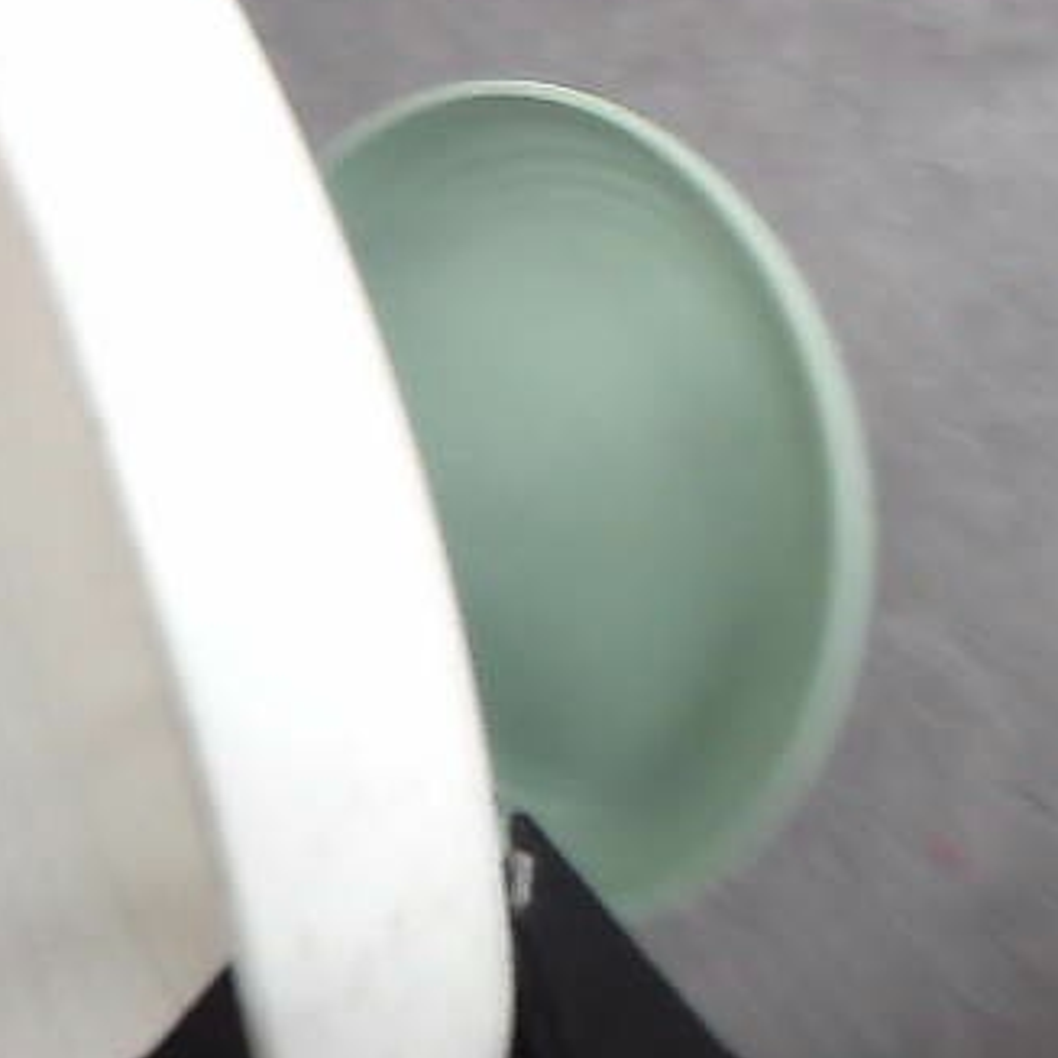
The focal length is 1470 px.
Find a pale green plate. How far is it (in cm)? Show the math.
Position in the image: (629, 393)
Edges: (534, 86), (748, 849)
Size in pixels = √((748 - 534)² + (849 - 86)²) = 792 px
Actual size ≈ 17.2 cm
Distance from the camera = focal length × actual size / size in pixels = 1470 × 17.2 / 792 = 31.9 cm
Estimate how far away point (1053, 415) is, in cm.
54.9
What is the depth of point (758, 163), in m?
0.62
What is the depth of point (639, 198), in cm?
31.7
